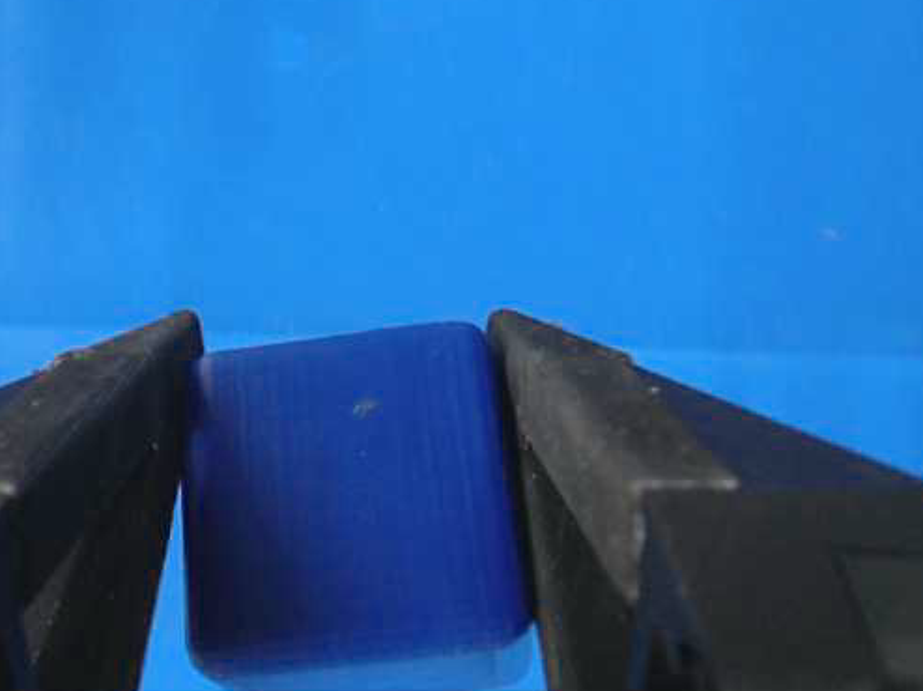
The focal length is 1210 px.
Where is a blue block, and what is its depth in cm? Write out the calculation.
Position in the image: (350, 505)
Edges: (185, 535), (512, 499)
Span in the image = sqrt((512 - 185)**2 + (535 - 499)**2) = 329 px
Actual span ~ 3.4 cm
Distance = focal length * actual span / span in the image = 1210 * 3.4 / 329 = 12.5 cm
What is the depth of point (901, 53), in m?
0.396
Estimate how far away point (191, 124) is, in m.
0.375
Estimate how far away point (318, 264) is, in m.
0.374
